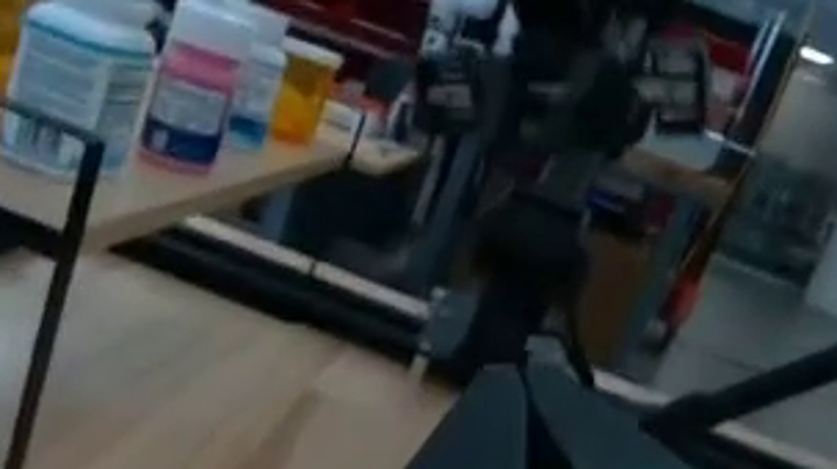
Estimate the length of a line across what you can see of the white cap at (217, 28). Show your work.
Physical size ≈ 3.9 cm
Edge pixels: (172, 17), (253, 37)
Size in the image = sqrt((253 - 172)^2 + (37 - 17)^2) = 83 px
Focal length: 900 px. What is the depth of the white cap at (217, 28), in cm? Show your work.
Distance = focal length * physical size / size in the image = 900 * 3.9 / 83 = 42.3 cm
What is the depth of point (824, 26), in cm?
429.0
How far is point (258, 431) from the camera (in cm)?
53.0
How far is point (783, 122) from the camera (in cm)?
435.2
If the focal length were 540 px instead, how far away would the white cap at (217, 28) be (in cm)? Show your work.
Distance = focal length * physical size / size in the image = 540 * 3.9 / 83 = 25.4 cm
